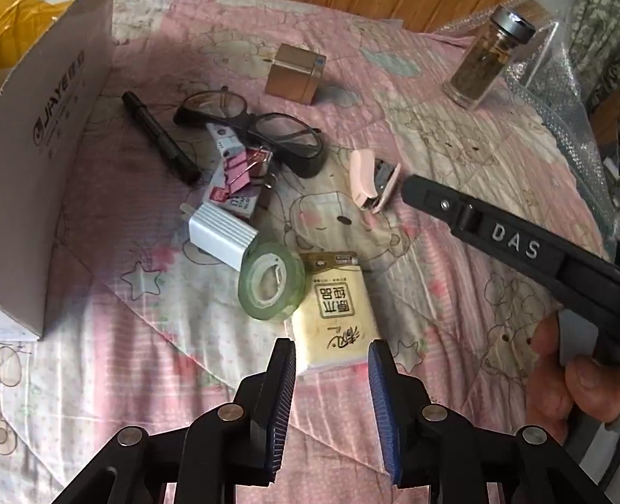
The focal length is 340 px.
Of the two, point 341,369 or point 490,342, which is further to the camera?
point 490,342

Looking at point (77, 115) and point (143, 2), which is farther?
point (143, 2)

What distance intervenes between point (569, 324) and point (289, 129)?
0.264 m

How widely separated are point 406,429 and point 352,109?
0.352 m

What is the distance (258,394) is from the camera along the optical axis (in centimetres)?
8.7

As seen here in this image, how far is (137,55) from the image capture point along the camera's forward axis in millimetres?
308

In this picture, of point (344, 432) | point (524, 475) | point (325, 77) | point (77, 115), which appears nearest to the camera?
point (524, 475)

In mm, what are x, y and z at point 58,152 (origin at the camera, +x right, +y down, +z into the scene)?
(-183, -73, 185)

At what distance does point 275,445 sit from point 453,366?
0.202 m

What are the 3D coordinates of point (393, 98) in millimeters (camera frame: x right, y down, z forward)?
(107, -201, 398)

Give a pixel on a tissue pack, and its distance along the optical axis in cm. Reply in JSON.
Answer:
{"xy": [336, 318], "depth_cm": 20.1}

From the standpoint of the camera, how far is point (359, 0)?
20.74 inches

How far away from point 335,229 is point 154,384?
0.172 metres

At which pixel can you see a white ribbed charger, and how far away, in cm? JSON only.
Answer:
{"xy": [220, 232], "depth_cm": 20.4}

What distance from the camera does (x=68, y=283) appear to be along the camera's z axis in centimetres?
18.1

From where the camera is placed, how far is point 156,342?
0.599ft

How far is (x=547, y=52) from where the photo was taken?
0.563 meters

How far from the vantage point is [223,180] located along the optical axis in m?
0.238

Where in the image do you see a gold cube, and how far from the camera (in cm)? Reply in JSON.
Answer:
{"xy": [294, 73], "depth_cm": 30.3}

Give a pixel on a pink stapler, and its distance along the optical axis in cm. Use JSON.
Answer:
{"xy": [374, 179], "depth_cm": 28.4}

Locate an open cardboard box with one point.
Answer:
[34,158]

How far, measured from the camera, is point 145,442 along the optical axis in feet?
0.211

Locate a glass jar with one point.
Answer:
(489, 57)
